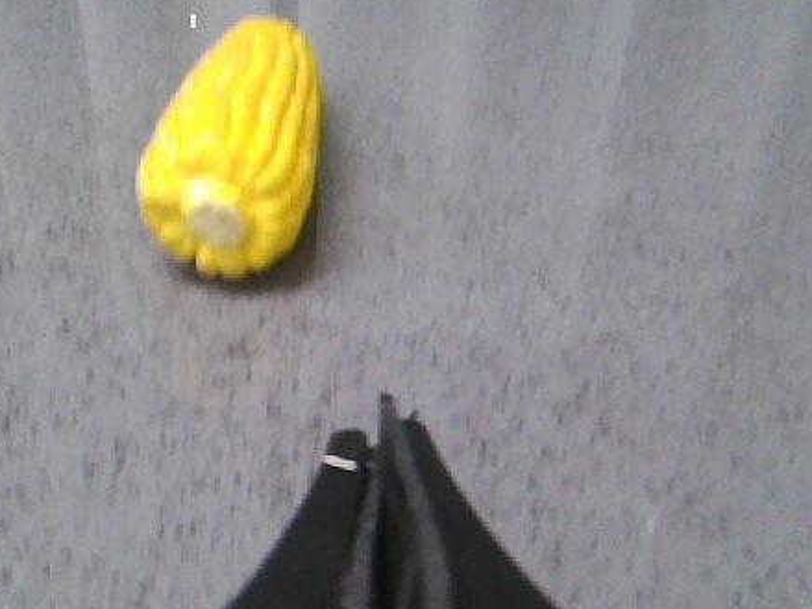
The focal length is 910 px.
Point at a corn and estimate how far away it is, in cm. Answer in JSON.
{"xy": [230, 161], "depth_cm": 25.4}
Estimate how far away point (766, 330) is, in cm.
26.6
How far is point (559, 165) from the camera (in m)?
0.358
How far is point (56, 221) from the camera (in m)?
0.303
